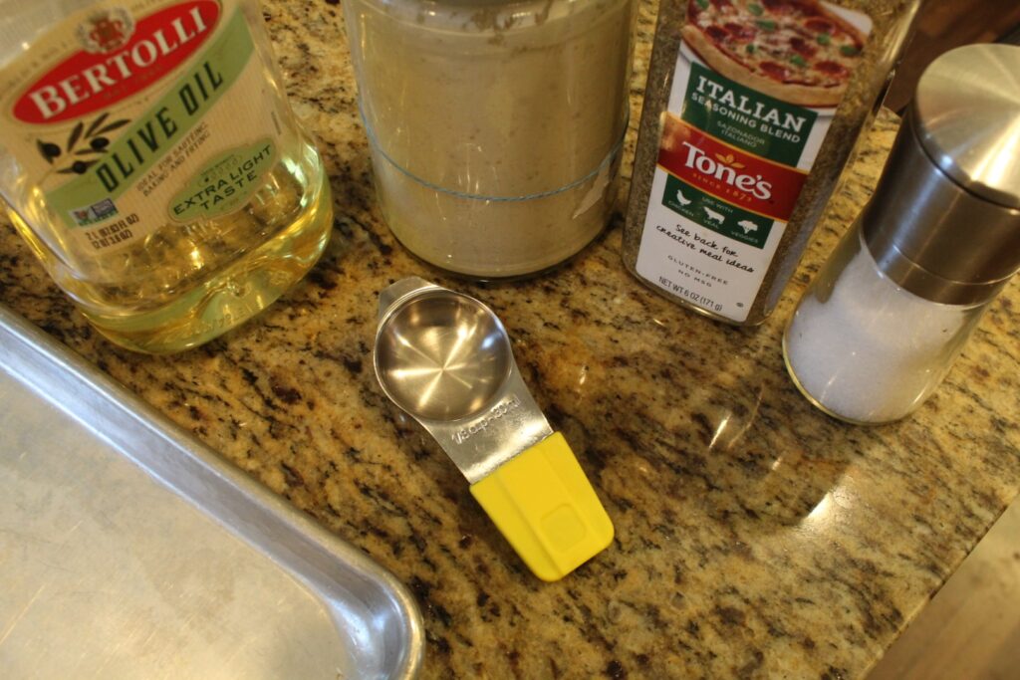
[request] Where along the depth axis is the shaker glass body seen at 870,339, counting from the camera, in cm? Return JSON.
[reply] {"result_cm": 39.8}
[request] Where along the depth axis is the yellow silicone handle grip, counting from the camera, in cm? Return JSON.
[reply] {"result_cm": 40.2}
[request] I need the width of the yellow silicone handle grip. (in cm) Return JSON.
[reply] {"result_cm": 3.1}
[request] check: width of the shaker glass body seen at 870,339 < 12 cm? Return JSON.
[reply] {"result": true}
